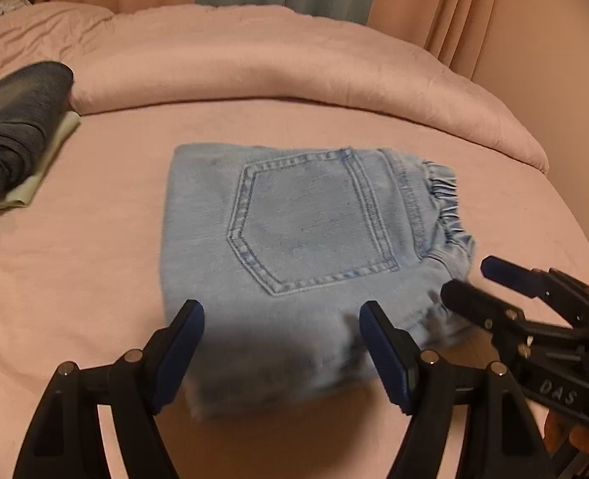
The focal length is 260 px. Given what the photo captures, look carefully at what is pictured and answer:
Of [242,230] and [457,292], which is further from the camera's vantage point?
[242,230]

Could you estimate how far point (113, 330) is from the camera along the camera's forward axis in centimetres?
12.3

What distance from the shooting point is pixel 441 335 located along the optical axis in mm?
142

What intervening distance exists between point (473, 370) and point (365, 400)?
0.261ft

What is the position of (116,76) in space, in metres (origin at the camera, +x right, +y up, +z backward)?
(-0.252, 0.235, -0.249)

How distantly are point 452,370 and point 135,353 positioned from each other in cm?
10.4

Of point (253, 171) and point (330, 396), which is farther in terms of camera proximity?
point (253, 171)

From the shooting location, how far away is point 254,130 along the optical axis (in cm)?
28.3

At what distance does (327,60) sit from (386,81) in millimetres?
102

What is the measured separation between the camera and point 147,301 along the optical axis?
141 millimetres

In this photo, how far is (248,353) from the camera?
113mm

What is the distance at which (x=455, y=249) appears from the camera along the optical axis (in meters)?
0.163

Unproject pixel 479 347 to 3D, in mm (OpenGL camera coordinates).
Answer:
(149, -85, -155)

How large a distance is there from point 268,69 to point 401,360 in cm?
36.4

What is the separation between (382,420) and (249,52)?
1.380ft

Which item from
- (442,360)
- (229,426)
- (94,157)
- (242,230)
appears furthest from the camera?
(94,157)

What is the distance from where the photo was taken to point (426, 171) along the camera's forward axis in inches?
7.11

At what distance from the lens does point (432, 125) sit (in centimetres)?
39.8

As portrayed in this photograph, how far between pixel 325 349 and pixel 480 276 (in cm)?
18.8

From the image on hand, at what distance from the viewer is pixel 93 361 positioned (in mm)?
106

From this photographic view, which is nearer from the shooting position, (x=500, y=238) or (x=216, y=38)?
(x=500, y=238)

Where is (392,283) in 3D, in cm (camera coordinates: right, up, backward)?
(6.0, -2.7, -15.0)

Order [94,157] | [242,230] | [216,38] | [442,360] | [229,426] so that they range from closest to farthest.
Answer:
[442,360], [229,426], [242,230], [94,157], [216,38]
